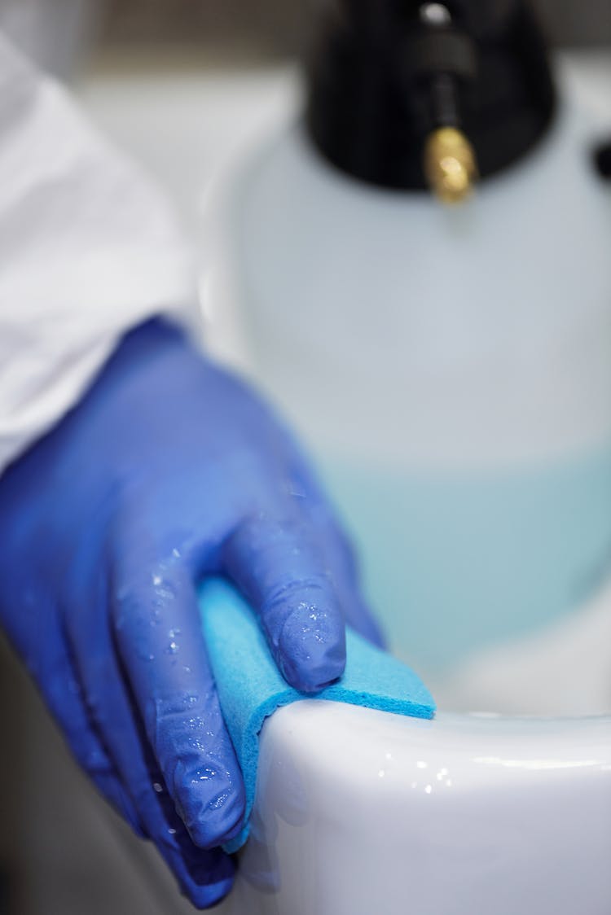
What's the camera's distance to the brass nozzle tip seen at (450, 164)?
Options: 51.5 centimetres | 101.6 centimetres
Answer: 51.5 centimetres
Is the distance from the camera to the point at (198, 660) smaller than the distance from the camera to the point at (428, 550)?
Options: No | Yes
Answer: Yes
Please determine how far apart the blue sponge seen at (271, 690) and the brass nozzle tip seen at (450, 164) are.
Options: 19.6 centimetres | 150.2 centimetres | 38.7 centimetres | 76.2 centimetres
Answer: 19.6 centimetres
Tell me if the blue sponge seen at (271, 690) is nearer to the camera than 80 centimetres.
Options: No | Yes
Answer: Yes
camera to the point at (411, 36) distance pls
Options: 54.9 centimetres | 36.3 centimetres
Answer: 54.9 centimetres
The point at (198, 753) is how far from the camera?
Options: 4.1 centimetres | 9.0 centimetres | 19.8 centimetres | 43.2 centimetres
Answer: 43.2 centimetres
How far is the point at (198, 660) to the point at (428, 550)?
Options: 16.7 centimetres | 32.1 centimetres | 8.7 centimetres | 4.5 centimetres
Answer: 16.7 centimetres
